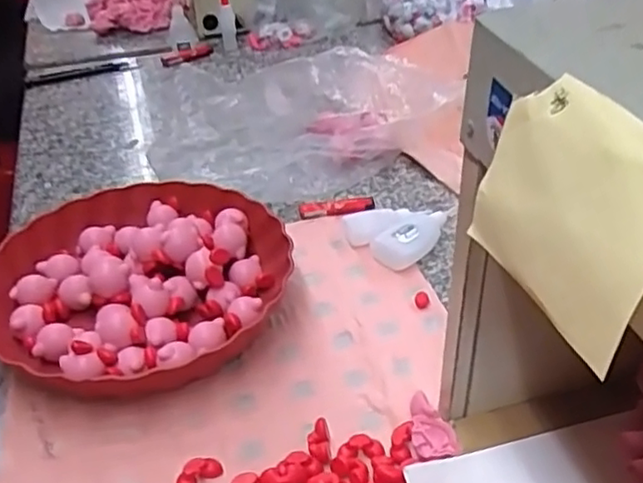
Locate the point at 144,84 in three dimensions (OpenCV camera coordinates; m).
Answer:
(-0.251, -0.219, 0.989)

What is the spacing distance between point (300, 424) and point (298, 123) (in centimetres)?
39.7

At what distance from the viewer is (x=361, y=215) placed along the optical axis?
0.643 m

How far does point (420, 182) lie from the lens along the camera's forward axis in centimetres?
71.0

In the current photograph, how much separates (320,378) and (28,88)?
0.666 metres

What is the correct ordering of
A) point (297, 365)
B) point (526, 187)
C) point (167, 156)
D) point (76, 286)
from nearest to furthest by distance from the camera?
point (526, 187)
point (297, 365)
point (76, 286)
point (167, 156)

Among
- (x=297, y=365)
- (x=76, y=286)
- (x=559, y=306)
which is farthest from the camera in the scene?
(x=76, y=286)

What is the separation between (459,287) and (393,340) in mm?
160

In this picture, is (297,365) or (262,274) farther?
(262,274)

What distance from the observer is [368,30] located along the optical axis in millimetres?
1072

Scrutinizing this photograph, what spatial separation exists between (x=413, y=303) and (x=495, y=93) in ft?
0.936

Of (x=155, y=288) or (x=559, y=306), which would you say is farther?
(x=155, y=288)

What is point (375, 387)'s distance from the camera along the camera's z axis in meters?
0.484

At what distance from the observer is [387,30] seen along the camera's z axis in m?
1.025

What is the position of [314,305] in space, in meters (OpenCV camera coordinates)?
(-0.005, 0.056, 0.569)

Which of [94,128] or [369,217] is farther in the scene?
[94,128]

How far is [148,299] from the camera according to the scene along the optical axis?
1.716 ft

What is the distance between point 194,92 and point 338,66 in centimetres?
18.1

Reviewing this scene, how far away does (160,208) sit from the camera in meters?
0.630

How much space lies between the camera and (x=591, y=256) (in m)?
0.211

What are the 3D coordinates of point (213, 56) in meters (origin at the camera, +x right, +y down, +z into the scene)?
(-0.157, -0.268, 1.022)

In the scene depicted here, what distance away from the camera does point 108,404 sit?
1.591 ft

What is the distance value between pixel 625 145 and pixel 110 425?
398 mm
